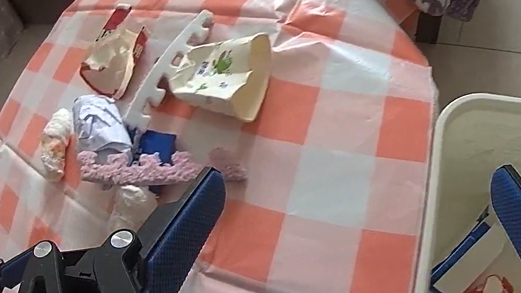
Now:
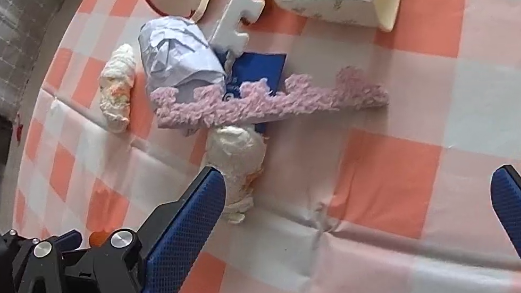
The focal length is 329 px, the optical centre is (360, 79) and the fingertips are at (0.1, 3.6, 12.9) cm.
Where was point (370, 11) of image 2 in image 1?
[230, 108]
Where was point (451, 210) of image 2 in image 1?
[290, 262]
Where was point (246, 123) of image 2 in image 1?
[142, 184]
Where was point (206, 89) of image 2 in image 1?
[116, 156]
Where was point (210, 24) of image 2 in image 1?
[126, 102]
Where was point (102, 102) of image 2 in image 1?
[43, 154]
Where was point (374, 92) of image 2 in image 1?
[233, 169]
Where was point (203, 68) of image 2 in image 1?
[115, 140]
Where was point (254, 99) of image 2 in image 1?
[148, 167]
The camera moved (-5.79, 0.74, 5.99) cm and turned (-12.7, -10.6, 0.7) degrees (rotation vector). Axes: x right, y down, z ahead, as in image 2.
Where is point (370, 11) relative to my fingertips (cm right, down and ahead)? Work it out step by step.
Same point in image 1: (230, 108)
Lens distortion: too large to triangulate
Depth ≈ 18.3 cm
Right of the camera = (x - centre x) * depth / focal length = (370 - 360) * 18.3 / 329 = 0.6 cm
Down from the camera = (y - centre y) * depth / focal length = (11 - 79) * 18.3 / 329 = -3.8 cm
Offset = (right, down, depth) - fingertips = (0.6, -3.8, 18.3) - (0.1, 3.6, 12.9) = (0.5, -7.4, 5.4) cm
Would the fingertips close on that exact spot? no
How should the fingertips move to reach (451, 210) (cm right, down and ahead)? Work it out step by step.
Same point in image 1: (290, 262)
Lens distortion: too large to triangulate
Depth ≈ 16.8 cm
Right of the camera ≈ 5.1 cm
Down from the camera ≈ 7.3 cm
Offset = (right, down, depth) - fingertips = (5.1, 7.3, 16.8) - (0.1, 3.6, 12.9) = (5.0, 3.7, 3.9) cm
Would the fingertips close on that exact spot? no
